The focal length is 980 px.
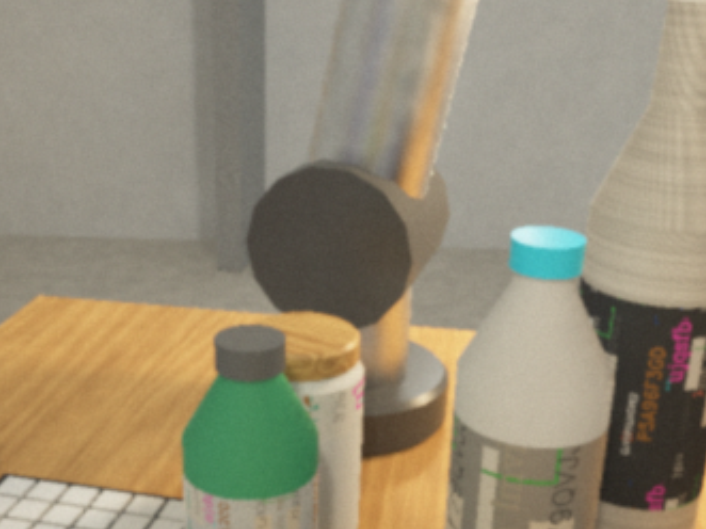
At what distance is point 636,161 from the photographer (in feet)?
1.496

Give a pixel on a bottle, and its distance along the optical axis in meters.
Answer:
(250, 466), 0.394 meters

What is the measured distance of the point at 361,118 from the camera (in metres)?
0.563

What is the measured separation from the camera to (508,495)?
1.313ft

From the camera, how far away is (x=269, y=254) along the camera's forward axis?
0.587 meters

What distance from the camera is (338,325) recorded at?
50.3 centimetres

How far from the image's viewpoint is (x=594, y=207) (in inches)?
18.66
